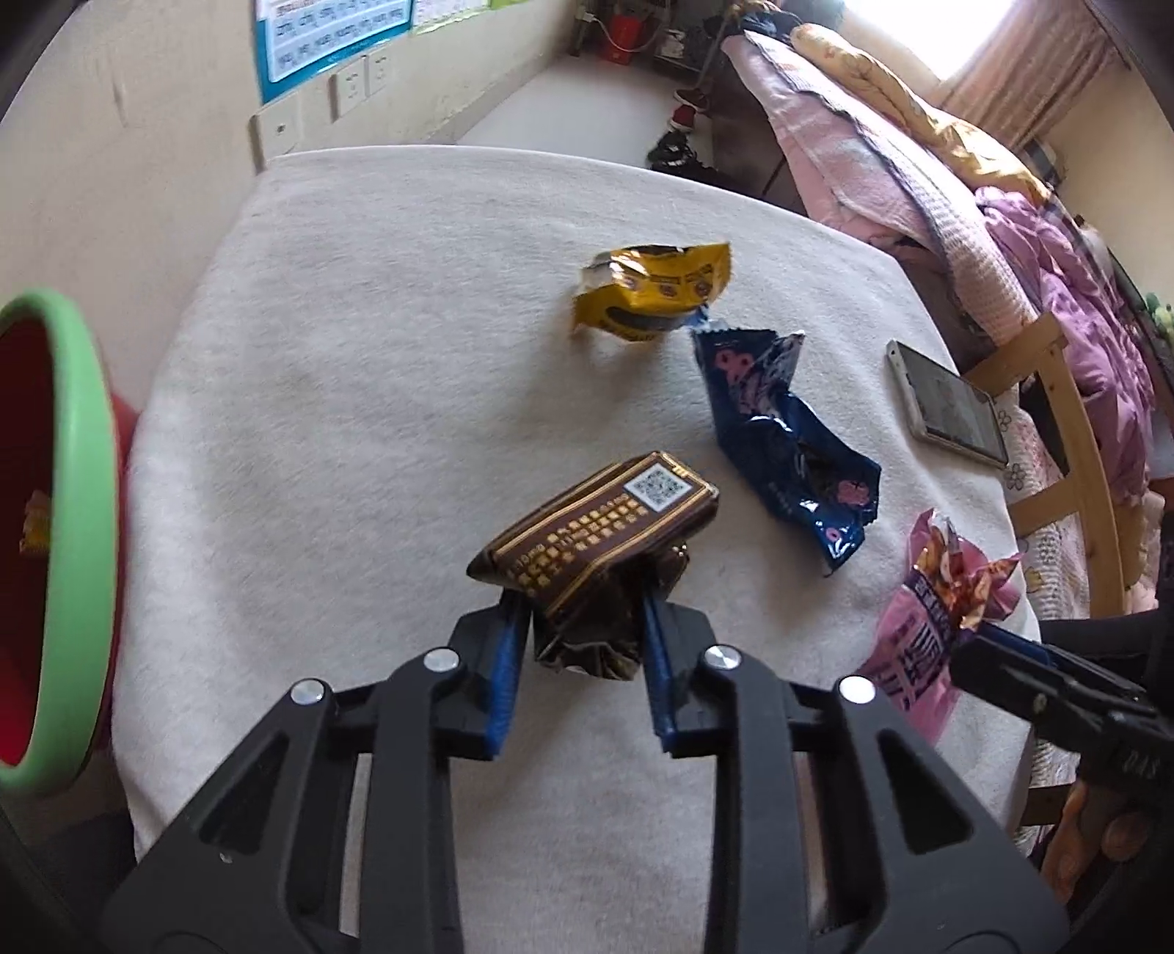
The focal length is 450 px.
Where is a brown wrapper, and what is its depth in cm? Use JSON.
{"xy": [585, 558], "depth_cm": 9.2}
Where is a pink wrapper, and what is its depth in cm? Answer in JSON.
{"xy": [952, 588], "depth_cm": 13.2}
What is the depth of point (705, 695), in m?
0.070
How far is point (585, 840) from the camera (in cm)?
10.9
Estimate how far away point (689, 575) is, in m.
0.157
